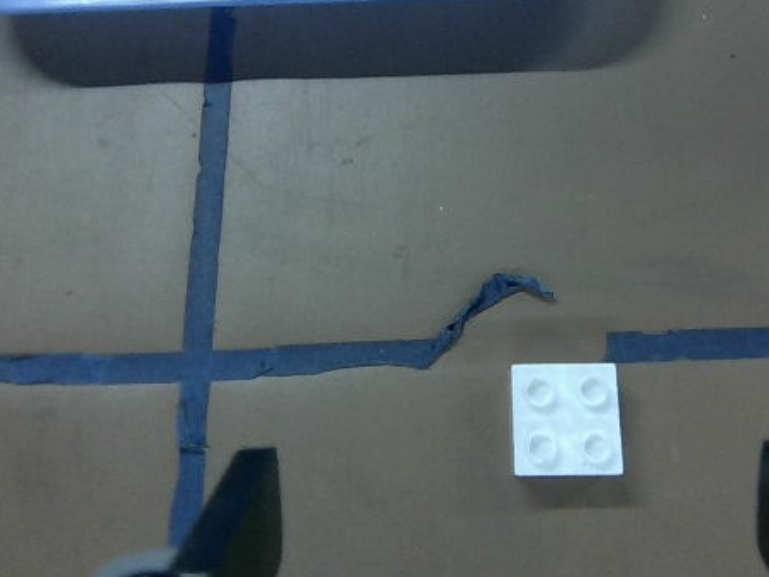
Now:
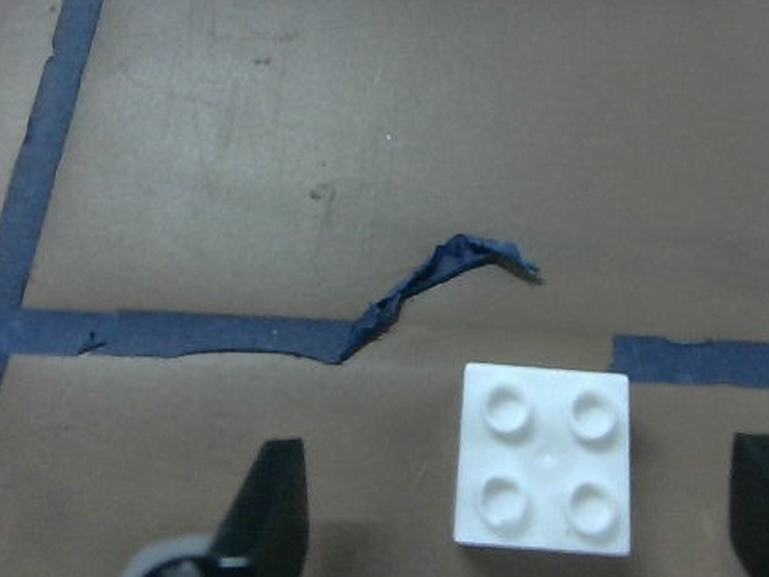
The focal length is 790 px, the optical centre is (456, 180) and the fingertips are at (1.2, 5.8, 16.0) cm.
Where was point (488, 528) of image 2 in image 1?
[534, 465]
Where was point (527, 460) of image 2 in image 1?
[555, 422]
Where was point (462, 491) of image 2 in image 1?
[517, 444]
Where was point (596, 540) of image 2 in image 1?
[602, 467]
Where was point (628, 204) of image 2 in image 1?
[610, 241]
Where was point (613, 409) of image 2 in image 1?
[607, 387]
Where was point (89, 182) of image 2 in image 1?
[242, 259]
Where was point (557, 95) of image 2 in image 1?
[555, 166]
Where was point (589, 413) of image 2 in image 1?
[592, 390]
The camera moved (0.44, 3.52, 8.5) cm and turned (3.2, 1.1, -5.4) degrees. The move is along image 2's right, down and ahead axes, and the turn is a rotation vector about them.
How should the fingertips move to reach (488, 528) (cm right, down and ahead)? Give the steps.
Match in image 1: (534, 465)
Lens distortion: small
Corrected for the turn = (534, 465) rotated by (-3.2, -1.1, 5.4) degrees = (490, 521)
Shift in y = 521 - 528 = -7 px, too small to triangulate
Depth ~ 14.3 cm
Right of the camera = (x - centre x) * depth / focal length = (488 - 456) * 14.3 / 790 = 0.6 cm
Down from the camera = (y - centre y) * depth / focal length = (528 - 180) * 14.3 / 790 = 6.3 cm
From the fingertips = (right, down, depth) - fingertips = (0.6, 6.3, 14.3) - (1.2, 5.8, 16.0) = (-0.6, 0.5, -1.7) cm
Between the fingers? yes
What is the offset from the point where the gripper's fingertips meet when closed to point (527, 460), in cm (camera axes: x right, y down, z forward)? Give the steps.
Match in image 1: (555, 422)
Lens distortion: small
Corrected for the turn = (555, 422) rotated by (-3.2, -1.1, 5.4) degrees = (516, 478)
Shift in y = 478 - 460 = 18 px
Pixels from centre = 478 - 180 = 298 px
Depth = (focal length * move down - pixels from centre * move ahead) / shift = (790 * 3.52 - 298 * 8.5) / 18 = (2780.8 - 2533) / 18 = 247.8 / 18 = 13.8 cm
Right of the camera = (x - centre x) * depth / focal length = (527 - 456) * 13.8 / 790 = 1.2 cm
Down from the camera = (y - centre y) * depth / focal length = (460 - 180) * 13.8 / 790 = 4.9 cm
From the fingertips = (right, down, depth) - fingertips = (1.2, 4.9, 13.8) - (1.2, 5.8, 16.0) = (0.0, -0.9, -2.2) cm
Between the fingers? maybe
